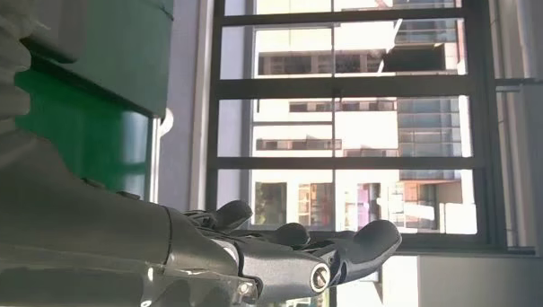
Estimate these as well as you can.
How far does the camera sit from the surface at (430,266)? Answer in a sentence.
The camera is separated from the surface at (430,266) by 2.633 m.
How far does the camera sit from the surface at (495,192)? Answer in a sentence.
The camera is separated from the surface at (495,192) by 2.569 m.
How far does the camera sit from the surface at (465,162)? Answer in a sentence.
The camera is separated from the surface at (465,162) by 2.652 m.
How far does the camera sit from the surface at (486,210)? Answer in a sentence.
The camera is separated from the surface at (486,210) by 2.583 m.
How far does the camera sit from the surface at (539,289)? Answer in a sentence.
The camera is separated from the surface at (539,289) by 2.403 m.
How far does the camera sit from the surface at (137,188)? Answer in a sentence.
The camera is separated from the surface at (137,188) by 0.860 m.
